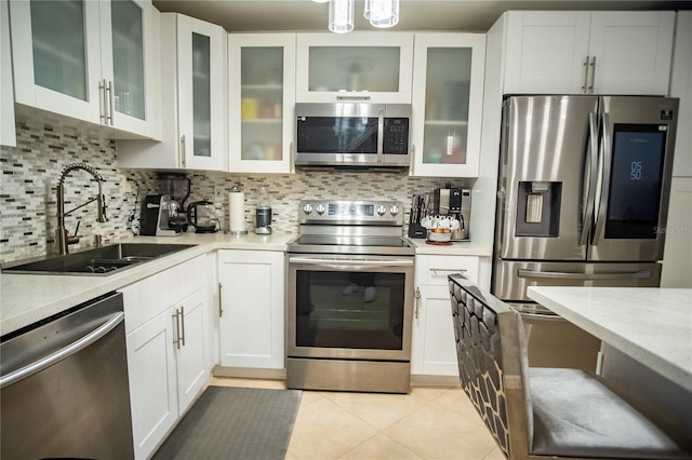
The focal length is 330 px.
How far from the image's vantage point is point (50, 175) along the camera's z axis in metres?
1.55

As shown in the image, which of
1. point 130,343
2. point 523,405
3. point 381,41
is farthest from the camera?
point 381,41

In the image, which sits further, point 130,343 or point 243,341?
point 243,341

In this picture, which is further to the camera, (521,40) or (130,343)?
(521,40)

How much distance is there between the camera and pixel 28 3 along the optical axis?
3.61 feet

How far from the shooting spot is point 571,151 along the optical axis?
5.97 feet

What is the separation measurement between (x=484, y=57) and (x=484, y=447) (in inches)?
86.9

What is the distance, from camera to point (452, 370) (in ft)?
6.73

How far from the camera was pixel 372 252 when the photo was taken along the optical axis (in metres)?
1.95

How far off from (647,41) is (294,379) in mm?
2803

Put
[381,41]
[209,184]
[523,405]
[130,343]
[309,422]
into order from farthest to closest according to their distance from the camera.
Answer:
1. [209,184]
2. [381,41]
3. [309,422]
4. [130,343]
5. [523,405]

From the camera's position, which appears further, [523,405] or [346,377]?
[346,377]

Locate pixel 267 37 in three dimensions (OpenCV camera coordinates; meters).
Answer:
(-0.50, -1.23, 2.14)

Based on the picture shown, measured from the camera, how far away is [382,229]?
7.96 feet

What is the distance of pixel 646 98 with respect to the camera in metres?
1.80

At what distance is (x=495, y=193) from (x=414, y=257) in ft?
1.97

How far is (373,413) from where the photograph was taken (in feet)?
6.07

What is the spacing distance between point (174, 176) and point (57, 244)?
40.5 inches

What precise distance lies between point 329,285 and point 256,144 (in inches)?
42.3

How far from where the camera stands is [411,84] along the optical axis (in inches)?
84.0

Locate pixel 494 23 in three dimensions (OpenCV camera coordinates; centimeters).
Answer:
(94, -131, 211)

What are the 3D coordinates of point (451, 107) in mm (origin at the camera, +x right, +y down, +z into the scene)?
(689, -802, 2184)

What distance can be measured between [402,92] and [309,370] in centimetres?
183
